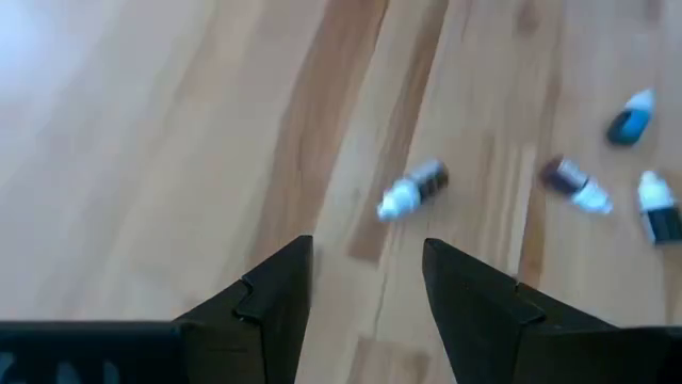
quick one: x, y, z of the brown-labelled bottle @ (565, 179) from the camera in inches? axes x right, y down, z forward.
[5.7, -0.4, 8.9]
